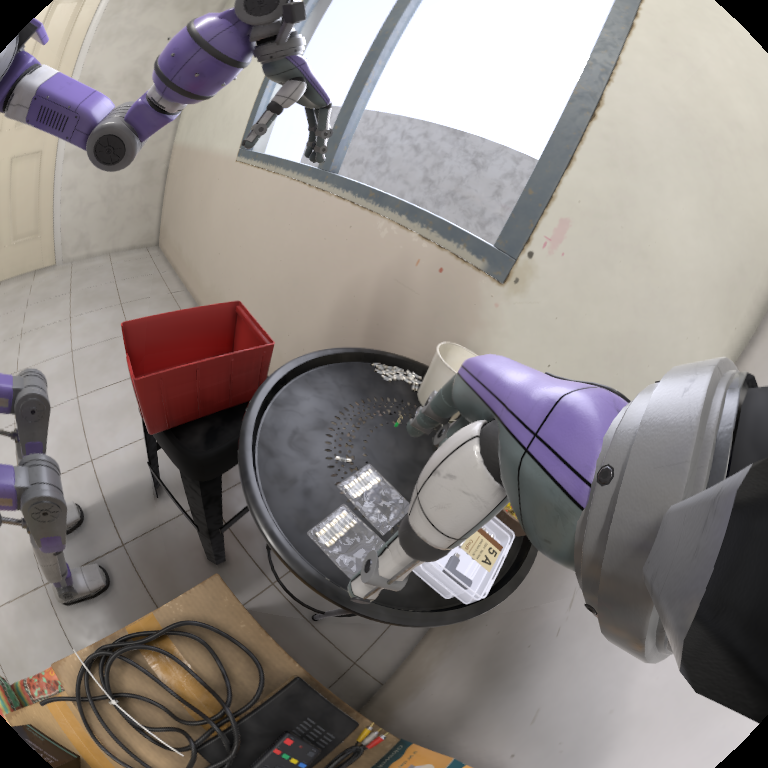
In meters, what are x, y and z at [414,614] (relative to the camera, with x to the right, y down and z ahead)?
(0.030, 0.225, 0.239)

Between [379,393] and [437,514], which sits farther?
[379,393]

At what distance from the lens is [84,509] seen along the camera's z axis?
1.679ft

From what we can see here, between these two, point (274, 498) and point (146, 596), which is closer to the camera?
point (274, 498)

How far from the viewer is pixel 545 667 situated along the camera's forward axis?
0.242 meters

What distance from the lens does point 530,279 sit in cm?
47.6

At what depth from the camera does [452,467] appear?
87 mm

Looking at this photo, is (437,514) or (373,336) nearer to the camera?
(437,514)

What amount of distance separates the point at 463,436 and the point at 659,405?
60mm

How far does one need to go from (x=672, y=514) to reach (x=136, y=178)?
2.506 meters

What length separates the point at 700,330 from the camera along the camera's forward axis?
0.994ft

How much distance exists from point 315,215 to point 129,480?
3.084 feet

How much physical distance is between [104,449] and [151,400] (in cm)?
67.3

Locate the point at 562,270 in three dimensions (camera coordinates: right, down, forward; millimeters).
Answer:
(305, -194, 435)

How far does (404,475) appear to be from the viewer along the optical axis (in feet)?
1.309

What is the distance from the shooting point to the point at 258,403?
0.368 metres

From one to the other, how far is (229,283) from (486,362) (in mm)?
1267

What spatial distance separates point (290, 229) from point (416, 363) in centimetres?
57.8

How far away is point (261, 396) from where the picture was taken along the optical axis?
1.244 feet

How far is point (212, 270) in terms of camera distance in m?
1.183

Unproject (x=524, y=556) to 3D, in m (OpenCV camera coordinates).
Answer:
(0.190, 0.233, 0.337)

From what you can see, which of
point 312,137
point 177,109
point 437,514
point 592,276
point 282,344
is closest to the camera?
point 437,514

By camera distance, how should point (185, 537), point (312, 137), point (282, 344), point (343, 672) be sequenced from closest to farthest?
point (312, 137) < point (343, 672) < point (185, 537) < point (282, 344)
